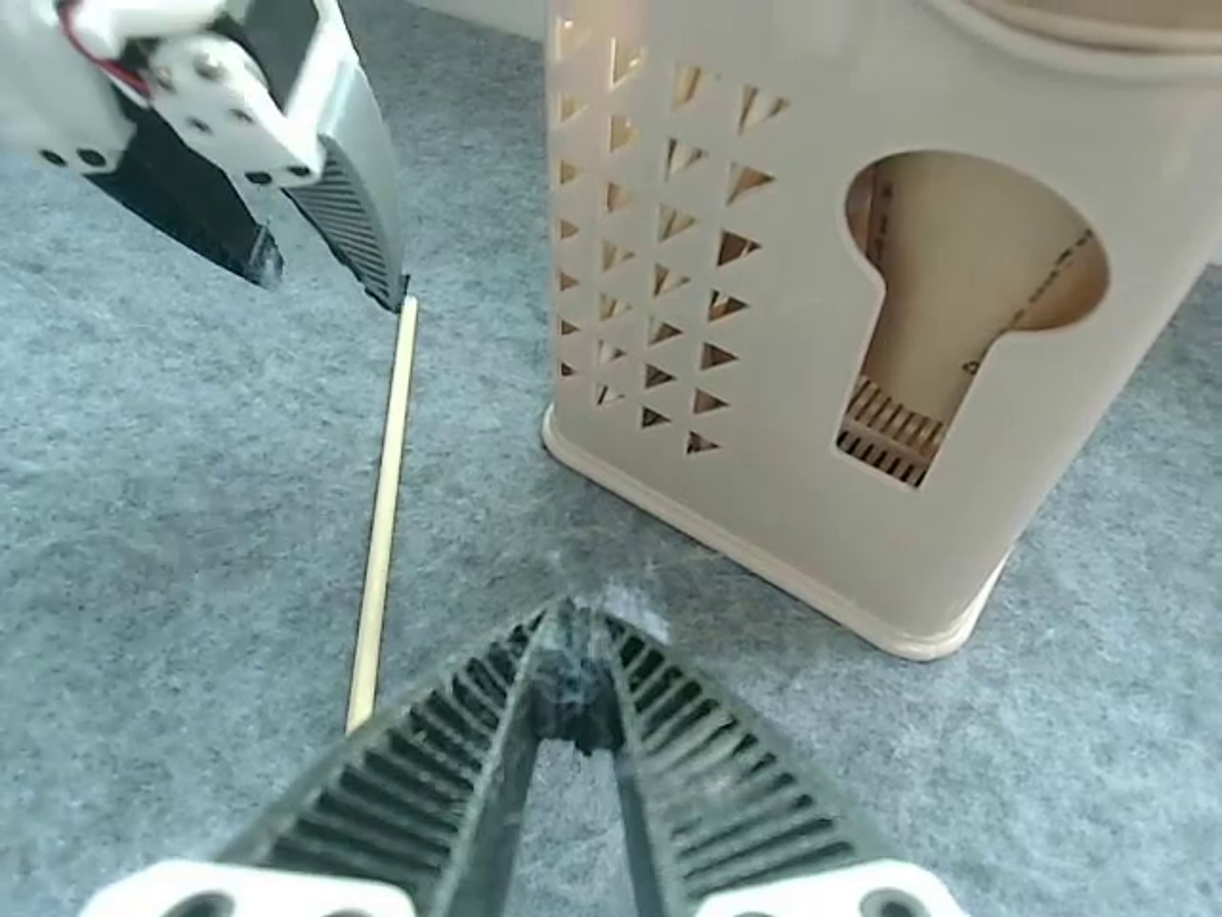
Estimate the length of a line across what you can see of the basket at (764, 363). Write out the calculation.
True size ≈ 14.7 cm
Opposite edges: (556, 329), (1161, 329)
Size in pixels = 1161 - 556 = 605 px
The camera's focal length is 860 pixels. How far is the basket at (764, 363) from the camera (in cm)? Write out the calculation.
Depth = focal length × true size / size in pixels = 860 × 14.7 / 605 = 20.9 cm
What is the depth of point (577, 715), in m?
0.115
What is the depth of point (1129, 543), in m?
0.271
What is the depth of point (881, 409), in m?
0.201
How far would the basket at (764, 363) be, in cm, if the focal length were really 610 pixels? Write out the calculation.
Depth = focal length × true size / size in pixels = 610 × 14.7 / 605 = 14.8 cm
